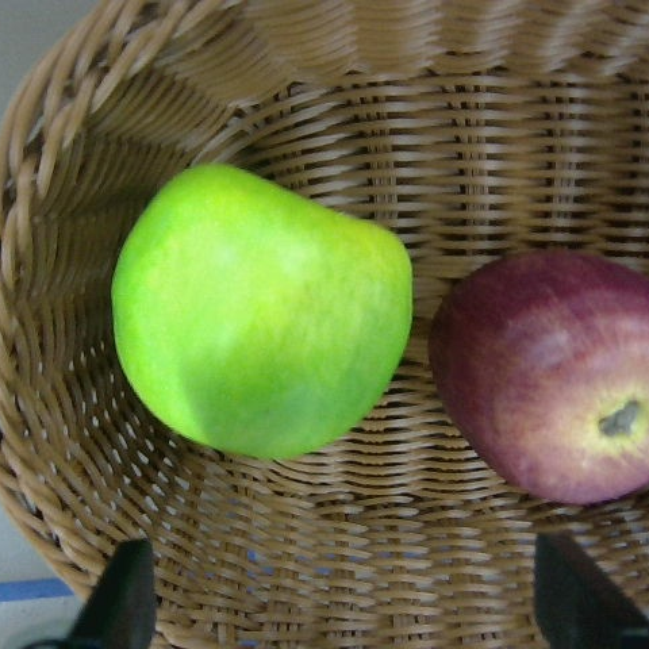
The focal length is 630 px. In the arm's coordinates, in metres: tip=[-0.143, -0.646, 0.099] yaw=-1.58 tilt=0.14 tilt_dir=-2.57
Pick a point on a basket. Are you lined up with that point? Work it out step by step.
Basket: at (494, 129)
Where the gripper would land: (305, 418)
Gap right in the picture ≈ 0.068 m
Gap up in the picture ≈ 0.108 m
Picture right, in the arm's axes = (cos(yaw), sin(yaw)) = (cos(-1.58), sin(-1.58)) = (-0.009, -1.000)
Picture up, in the arm's axes = (-sin(yaw), cos(yaw)) = (1.000, -0.009)
Move = gap right * picture right + gap up * picture up = 0.068 * (-0.009, -1.000) + 0.108 * (1.000, -0.009) = (0.107, -0.069) m
Target = tip + move = (-0.143, -0.646) + (0.107, -0.069) = (-0.036, -0.715) m
Distance to move = sqrt(0.107^2 + (-0.069)^2) = 0.127 m
Lined up (within 0.02 m)? 0.127 >= 0.02, so no
